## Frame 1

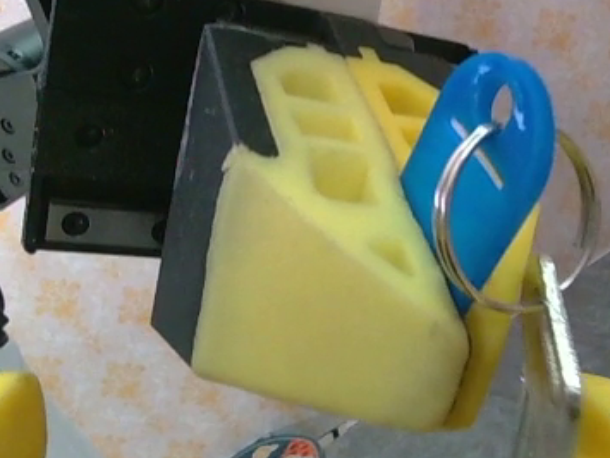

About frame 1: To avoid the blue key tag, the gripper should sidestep left.
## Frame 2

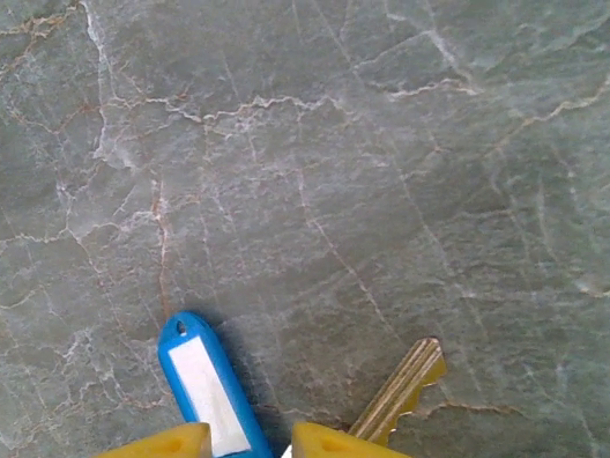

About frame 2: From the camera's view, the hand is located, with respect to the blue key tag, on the right.
